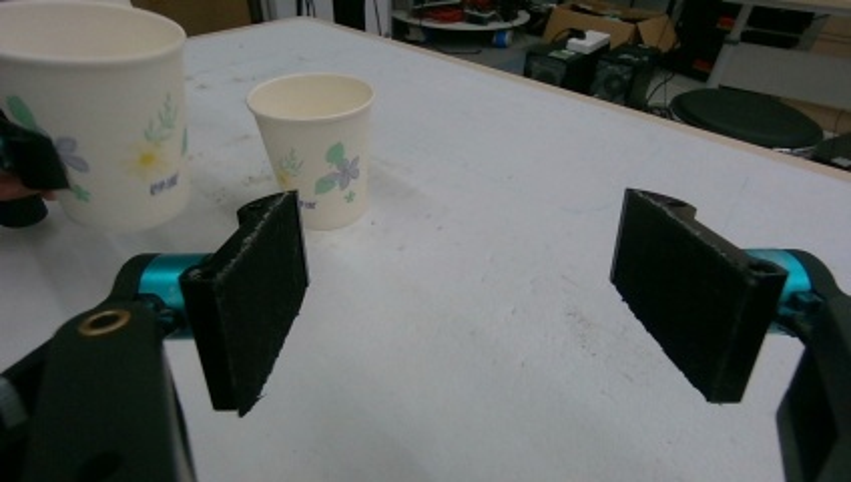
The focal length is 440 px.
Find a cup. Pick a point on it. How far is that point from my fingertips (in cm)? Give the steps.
Where the fingertips would meet: pixel (459, 266), depth ~ 11.2 cm
Cup: pixel (308, 107), depth ~ 28.5 cm
Forward = object depth - fingertip depth = 28.5 - 11.2 = 17.3 cm
Right of the fingertips ~ -8.5 cm
Down from the fingertips ~ -9.4 cm
Total distance = sqrt(forward**2 + right**2 + down**2) = sqrt(17.3**2 + (-8.5)**2 + (-9.4)**2) = 21.4 cm
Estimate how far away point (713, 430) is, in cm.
18.6
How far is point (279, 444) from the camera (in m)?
0.177
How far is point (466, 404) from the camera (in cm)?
19.3
